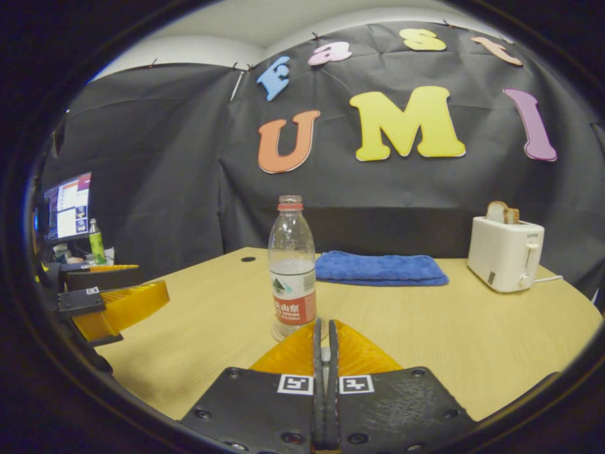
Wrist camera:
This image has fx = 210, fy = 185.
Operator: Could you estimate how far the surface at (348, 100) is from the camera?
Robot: 63.7 centimeters or so.
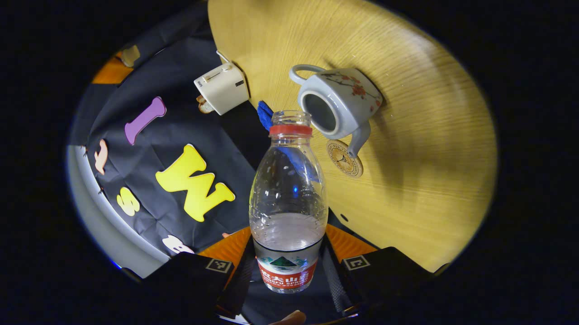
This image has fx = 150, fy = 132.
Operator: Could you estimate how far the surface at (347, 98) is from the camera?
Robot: 8.9 centimeters or so.
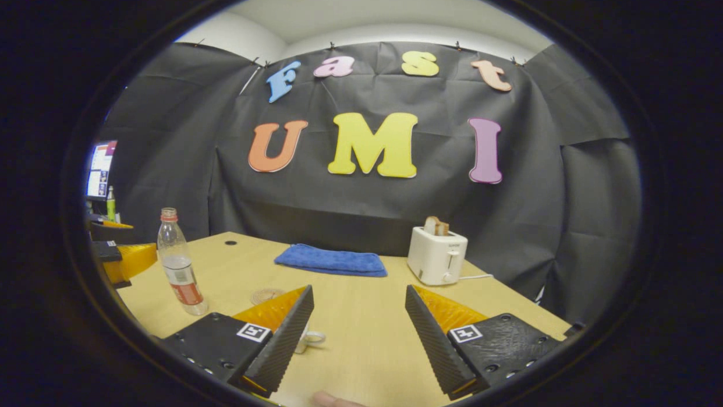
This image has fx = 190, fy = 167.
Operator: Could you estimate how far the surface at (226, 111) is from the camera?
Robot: 91.0 centimeters or so.
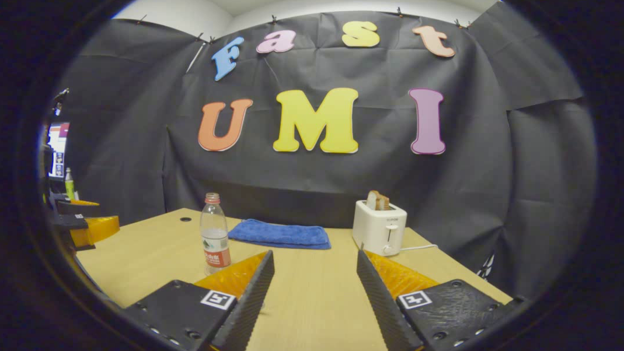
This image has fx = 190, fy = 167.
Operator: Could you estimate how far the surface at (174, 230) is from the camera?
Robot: 58.2 centimeters or so.
